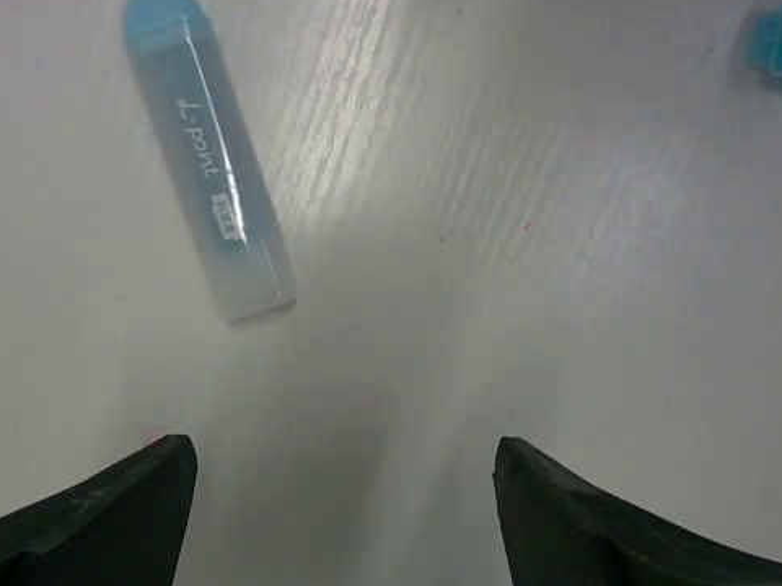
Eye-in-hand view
**Question:** i need the depth for the light-blue marker at (212, 166)
a) 281 millimetres
b) 181 millimetres
**Answer:** b

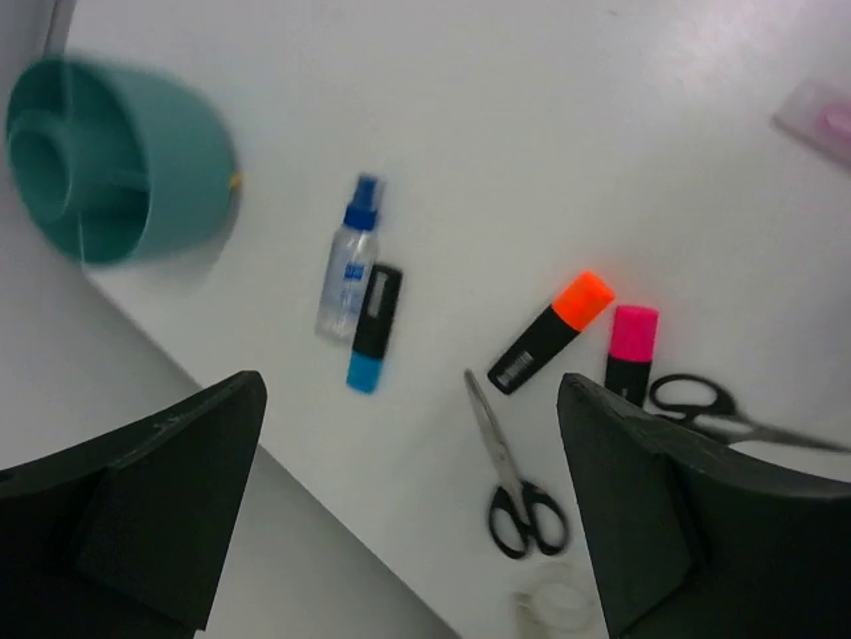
**Question:** i need the depth for the orange-and-black marker at (549, 333)
a) 512 millimetres
b) 345 millimetres
**Answer:** b

